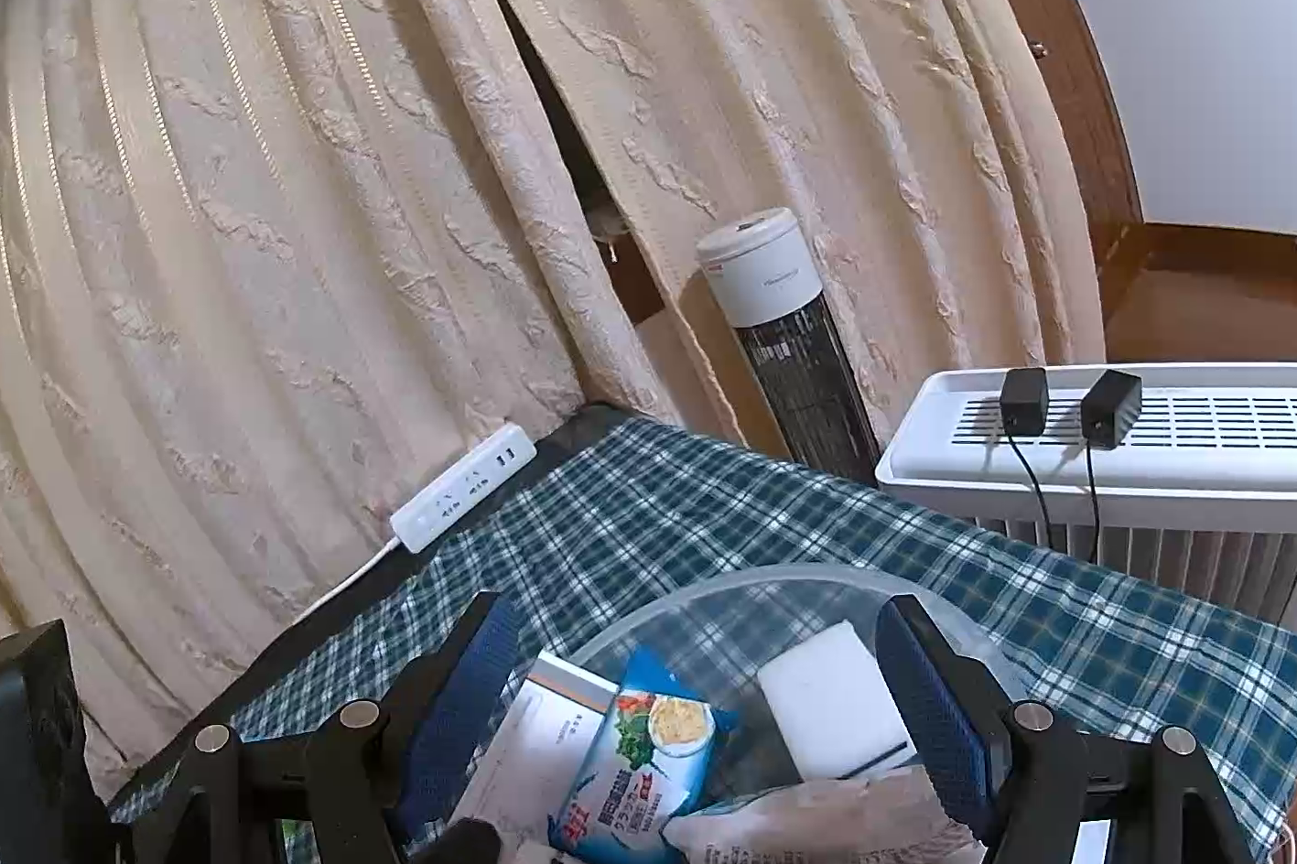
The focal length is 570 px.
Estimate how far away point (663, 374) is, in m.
0.65
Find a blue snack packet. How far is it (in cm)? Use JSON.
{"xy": [645, 771], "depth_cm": 19.1}
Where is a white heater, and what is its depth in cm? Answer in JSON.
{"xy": [1149, 459], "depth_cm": 36.4}
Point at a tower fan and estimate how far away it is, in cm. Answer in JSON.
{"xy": [783, 340], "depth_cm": 63.1}
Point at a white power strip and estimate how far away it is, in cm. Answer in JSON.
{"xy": [464, 495], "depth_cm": 58.5}
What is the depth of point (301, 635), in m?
0.51
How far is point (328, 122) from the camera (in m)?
0.40
